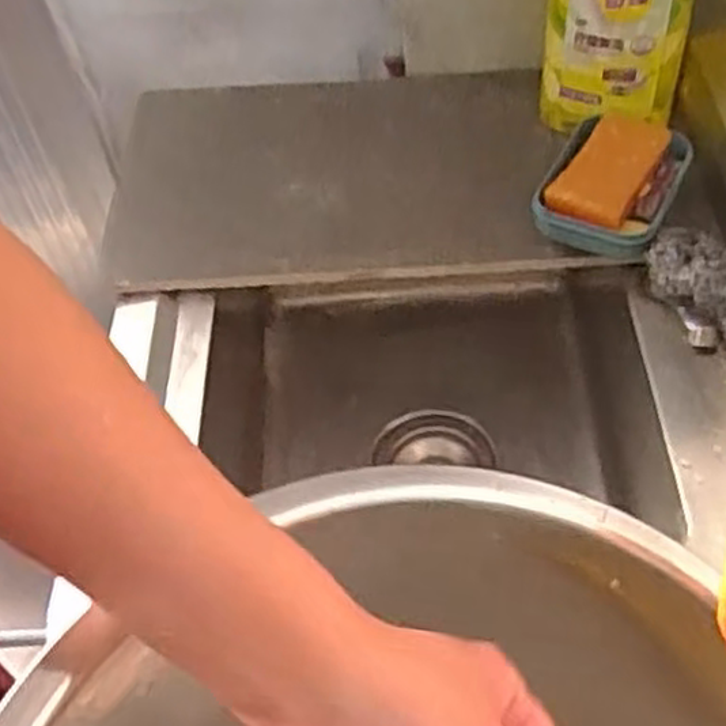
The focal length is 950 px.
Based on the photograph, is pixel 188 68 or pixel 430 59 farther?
pixel 188 68

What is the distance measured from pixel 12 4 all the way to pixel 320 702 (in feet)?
3.177

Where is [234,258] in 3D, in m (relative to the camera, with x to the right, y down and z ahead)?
(-0.095, -0.079, 0.726)

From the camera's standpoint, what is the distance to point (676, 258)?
61.1cm

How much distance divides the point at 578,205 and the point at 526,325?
220 mm

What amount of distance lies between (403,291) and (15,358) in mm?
666

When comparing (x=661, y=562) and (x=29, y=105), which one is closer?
(x=661, y=562)

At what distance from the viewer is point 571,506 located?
46.3cm

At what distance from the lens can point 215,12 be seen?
106.6 centimetres

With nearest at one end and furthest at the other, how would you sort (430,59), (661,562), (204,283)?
(661,562) < (204,283) < (430,59)

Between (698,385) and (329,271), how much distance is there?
28.2cm

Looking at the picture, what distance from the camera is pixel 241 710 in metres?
0.344

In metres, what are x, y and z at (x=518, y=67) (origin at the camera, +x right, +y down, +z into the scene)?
(0.148, -0.278, 0.873)

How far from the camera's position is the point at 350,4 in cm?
103.9

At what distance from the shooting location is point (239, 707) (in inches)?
13.52

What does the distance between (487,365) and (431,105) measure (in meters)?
0.249

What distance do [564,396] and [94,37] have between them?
0.647 meters

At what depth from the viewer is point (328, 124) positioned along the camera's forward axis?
2.768 ft

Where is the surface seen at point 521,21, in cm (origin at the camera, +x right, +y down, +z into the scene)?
(14.7, -31.4, 85.2)

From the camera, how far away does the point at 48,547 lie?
1.092 ft

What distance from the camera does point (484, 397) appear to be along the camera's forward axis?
0.908 metres

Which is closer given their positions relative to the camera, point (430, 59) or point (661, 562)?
point (661, 562)

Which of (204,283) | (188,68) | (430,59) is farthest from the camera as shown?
(188,68)
